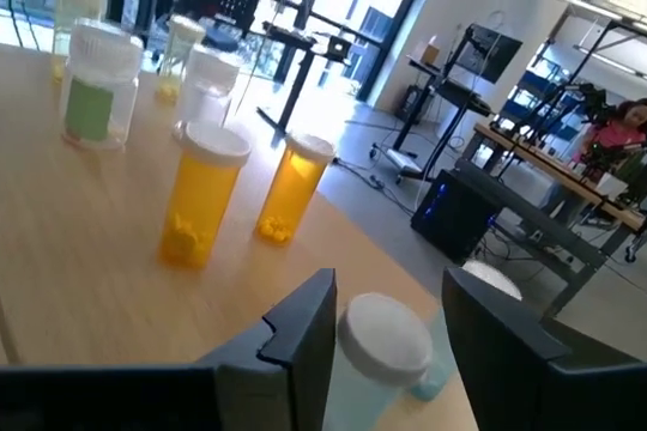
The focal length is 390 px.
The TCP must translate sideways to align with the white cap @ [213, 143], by 6.5 centimeters left.
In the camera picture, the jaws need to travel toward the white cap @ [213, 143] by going up.
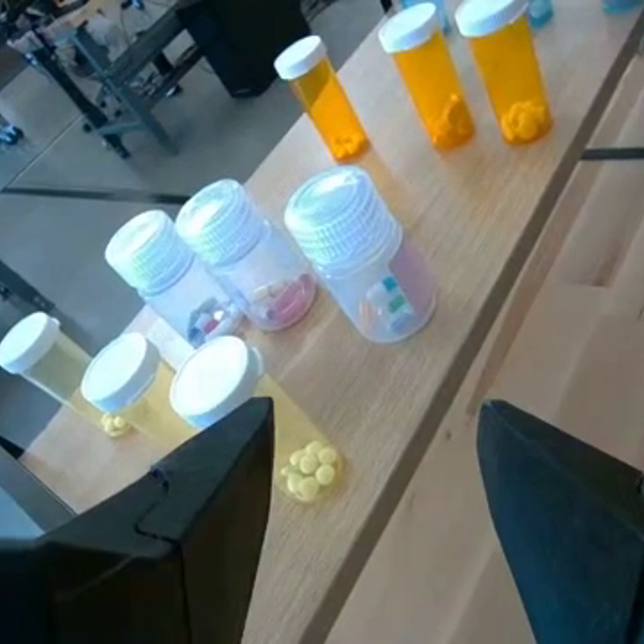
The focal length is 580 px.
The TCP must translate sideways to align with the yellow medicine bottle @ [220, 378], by 4.1 centimeters left.
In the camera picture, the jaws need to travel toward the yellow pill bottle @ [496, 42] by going up.
